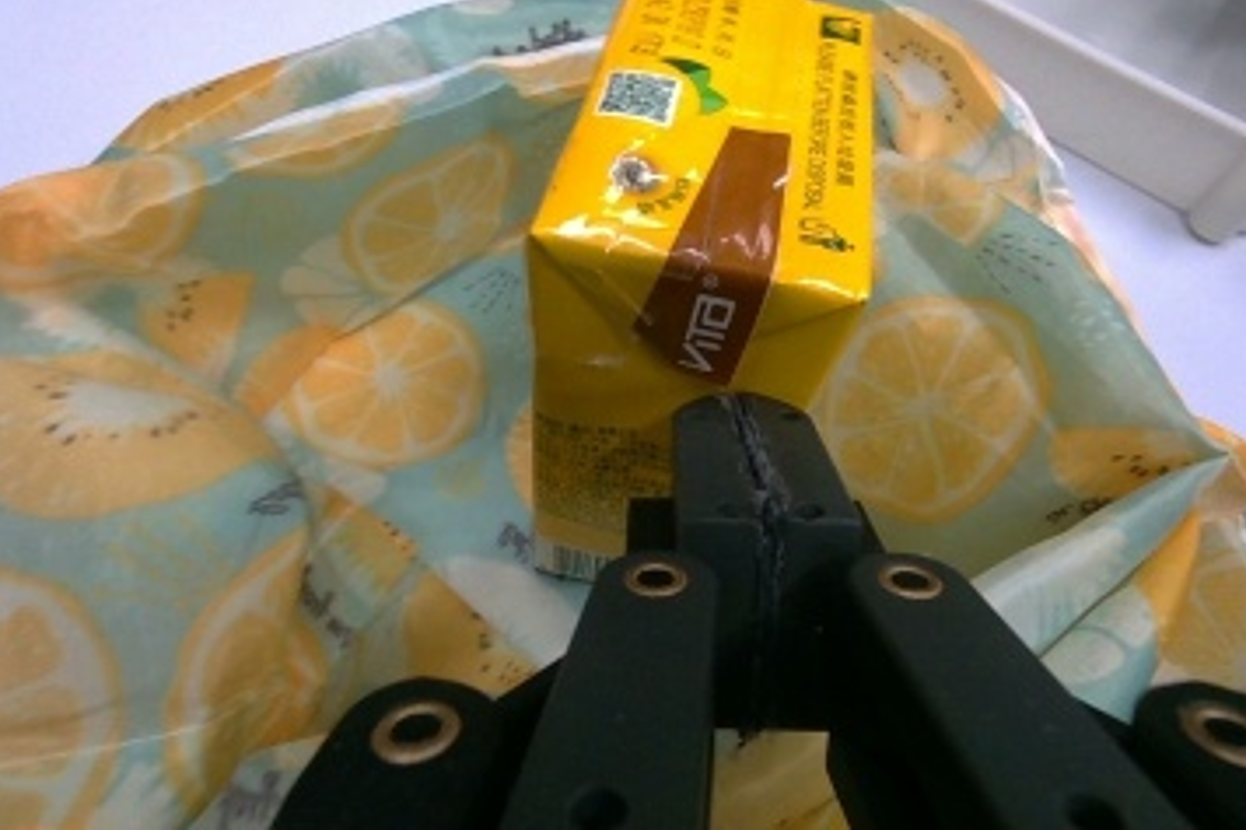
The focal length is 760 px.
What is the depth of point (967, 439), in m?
0.148
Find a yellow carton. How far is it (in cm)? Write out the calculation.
Location: (701, 243)
Endpoints: (533, 283), (869, 283)
Apparent size = 869 − 533 = 336 px
Actual size ≈ 4.2 cm
Depth = focal length × actual size ÷ apparent size = 760 × 4.2 ÷ 336 = 9.5 cm
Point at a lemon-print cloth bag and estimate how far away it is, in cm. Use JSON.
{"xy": [229, 313], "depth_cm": 17.1}
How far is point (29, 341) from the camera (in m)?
0.128
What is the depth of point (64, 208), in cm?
13.6
